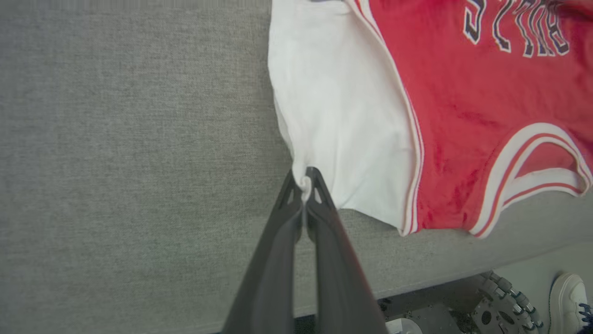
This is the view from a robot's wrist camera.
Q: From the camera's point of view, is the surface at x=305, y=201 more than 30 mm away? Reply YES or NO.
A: YES
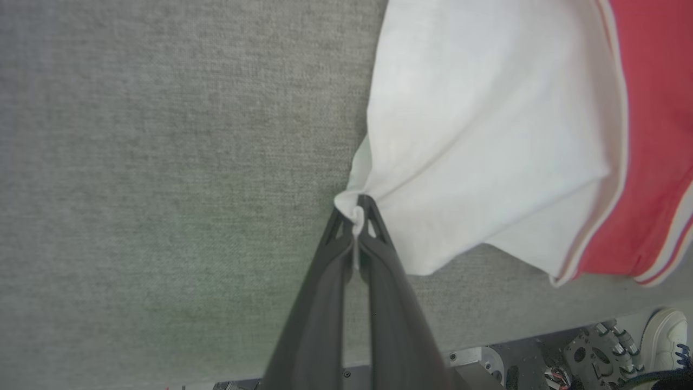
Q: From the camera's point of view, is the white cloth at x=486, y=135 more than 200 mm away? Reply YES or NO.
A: NO
